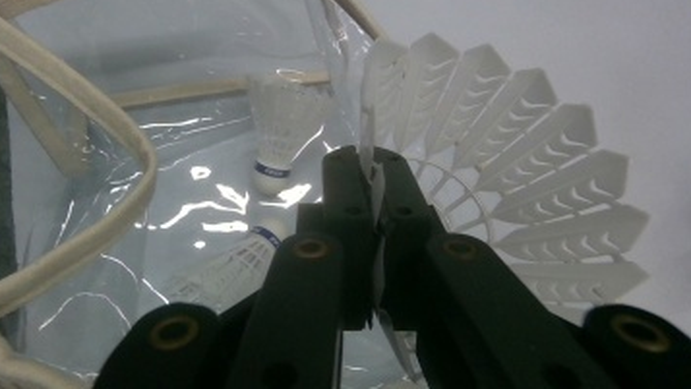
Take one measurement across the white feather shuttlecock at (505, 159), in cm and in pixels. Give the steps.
Real size: about 10.3 cm
Opposite edges: (369, 51), (624, 253)
Size in pixels = sqrt((624 - 369)^2 + (253 - 51)^2) = 325 px
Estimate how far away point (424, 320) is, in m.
0.07
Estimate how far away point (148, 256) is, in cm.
27.4
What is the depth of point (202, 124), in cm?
31.0
